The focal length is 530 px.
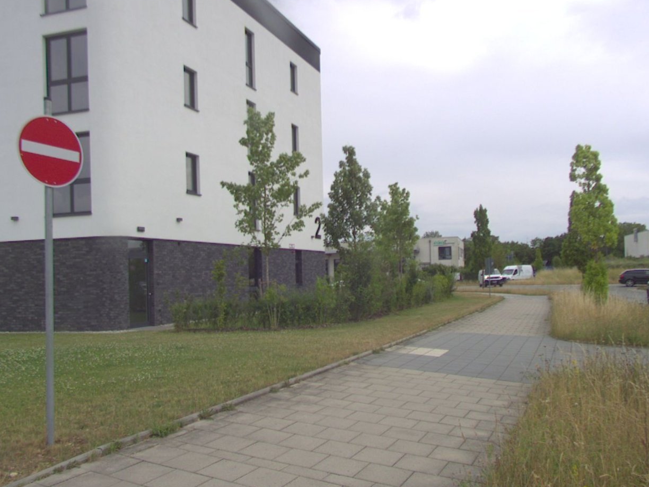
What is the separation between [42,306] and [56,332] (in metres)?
0.97

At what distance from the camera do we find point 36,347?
12.1 meters

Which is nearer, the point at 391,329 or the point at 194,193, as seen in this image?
the point at 391,329

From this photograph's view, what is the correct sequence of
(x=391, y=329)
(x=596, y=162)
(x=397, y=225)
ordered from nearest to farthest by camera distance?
1. (x=391, y=329)
2. (x=596, y=162)
3. (x=397, y=225)

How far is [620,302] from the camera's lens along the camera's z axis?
1646 cm

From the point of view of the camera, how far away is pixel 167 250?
18.2m

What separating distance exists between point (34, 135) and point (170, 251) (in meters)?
14.3

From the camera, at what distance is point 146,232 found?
56.9ft

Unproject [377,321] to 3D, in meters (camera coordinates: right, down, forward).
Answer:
(1.62, 2.35, 16.45)

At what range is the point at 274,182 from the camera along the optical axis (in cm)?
1551

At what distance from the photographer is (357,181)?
2232 cm

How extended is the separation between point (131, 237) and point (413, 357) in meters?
10.9

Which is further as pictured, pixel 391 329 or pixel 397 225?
pixel 397 225

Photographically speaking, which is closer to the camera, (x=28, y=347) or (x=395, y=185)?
(x=28, y=347)

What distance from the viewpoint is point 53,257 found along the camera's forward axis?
16.4 metres

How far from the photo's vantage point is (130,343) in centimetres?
1208

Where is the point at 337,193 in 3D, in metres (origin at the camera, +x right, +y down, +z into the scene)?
(0.52, -1.97, 21.84)

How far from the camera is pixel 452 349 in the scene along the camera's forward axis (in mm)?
10338

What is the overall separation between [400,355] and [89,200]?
11871 millimetres

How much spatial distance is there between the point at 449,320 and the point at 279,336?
6508mm

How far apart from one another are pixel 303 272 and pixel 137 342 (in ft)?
54.1

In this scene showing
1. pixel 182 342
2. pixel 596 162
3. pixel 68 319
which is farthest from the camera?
pixel 596 162

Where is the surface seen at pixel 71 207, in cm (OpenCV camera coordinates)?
(-808, -113, 1657)
